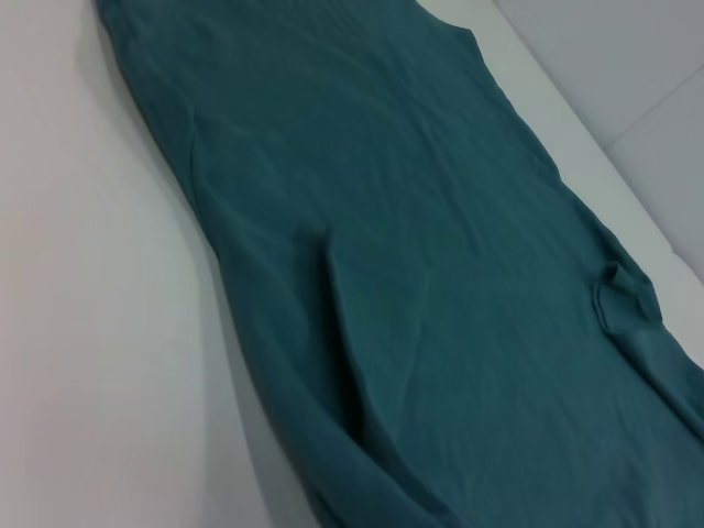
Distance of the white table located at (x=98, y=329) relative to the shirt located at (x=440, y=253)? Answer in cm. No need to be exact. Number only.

24

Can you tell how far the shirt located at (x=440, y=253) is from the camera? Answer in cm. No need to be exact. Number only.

41

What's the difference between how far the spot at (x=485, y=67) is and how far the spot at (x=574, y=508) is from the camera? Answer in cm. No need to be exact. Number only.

47

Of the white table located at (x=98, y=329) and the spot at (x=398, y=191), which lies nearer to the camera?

white table located at (x=98, y=329)

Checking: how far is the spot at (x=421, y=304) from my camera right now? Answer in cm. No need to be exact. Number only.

35

